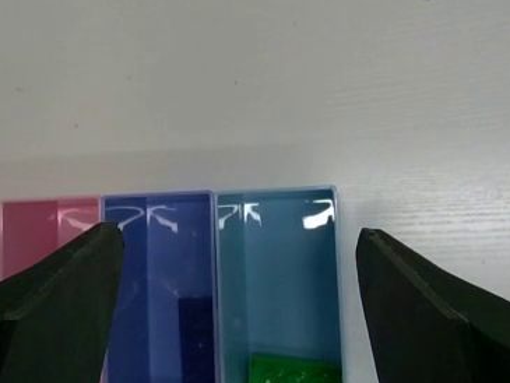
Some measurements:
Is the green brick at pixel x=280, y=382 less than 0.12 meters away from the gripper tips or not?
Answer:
No
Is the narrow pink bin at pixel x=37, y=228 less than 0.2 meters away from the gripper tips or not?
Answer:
No
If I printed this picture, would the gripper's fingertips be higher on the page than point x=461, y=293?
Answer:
Yes
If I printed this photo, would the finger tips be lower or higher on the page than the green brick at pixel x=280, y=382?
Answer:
Higher
